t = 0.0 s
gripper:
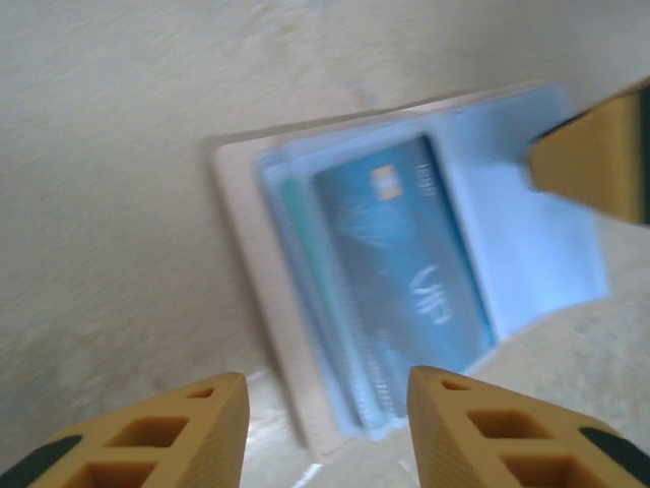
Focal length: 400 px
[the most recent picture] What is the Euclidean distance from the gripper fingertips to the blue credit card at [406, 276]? The gap is 0.057 m.
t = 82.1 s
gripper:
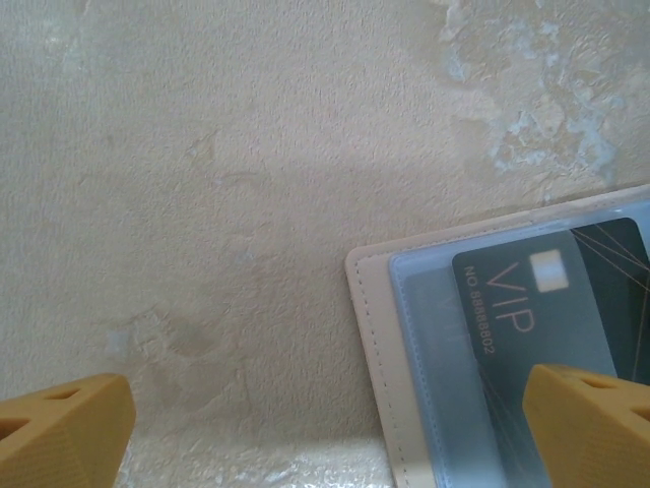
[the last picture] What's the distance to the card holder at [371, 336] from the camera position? That's 0.119 m.
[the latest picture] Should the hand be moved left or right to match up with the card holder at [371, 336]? right
